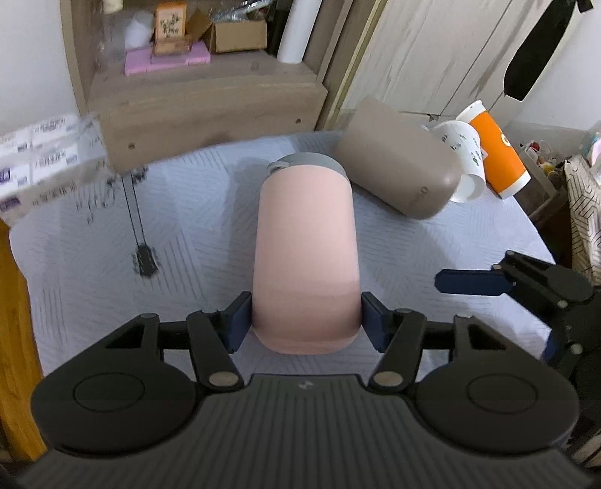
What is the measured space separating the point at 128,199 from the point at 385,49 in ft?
1.69

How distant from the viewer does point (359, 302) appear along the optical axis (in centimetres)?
13.7

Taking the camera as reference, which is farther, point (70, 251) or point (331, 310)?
point (70, 251)

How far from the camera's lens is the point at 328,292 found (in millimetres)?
128

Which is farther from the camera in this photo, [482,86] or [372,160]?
[482,86]

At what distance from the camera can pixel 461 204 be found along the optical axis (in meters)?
0.30

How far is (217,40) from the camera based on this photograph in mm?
450

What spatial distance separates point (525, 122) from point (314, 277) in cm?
147.8

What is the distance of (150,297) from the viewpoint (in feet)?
0.51

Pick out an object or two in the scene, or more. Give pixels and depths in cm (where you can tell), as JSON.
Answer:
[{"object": "pink cup", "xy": [306, 241], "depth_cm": 13.7}, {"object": "orange cup", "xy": [500, 151], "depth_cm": 30.9}, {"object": "pale quilted table", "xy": [195, 226], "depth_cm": 19.1}, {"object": "white patterned paper cup", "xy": [464, 162]}, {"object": "taupe cup", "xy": [398, 169], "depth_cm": 20.6}]

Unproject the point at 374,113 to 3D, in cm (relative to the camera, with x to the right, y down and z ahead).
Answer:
(5.6, -9.3, 20.3)

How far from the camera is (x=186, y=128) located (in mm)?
468

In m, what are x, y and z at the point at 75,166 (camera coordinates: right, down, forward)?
(-0.493, -0.139, 0.442)

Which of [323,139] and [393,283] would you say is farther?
[323,139]

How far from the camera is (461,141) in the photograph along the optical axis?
0.27 meters

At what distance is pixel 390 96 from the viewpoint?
580 millimetres

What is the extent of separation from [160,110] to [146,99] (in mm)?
33

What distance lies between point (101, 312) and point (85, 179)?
0.48m
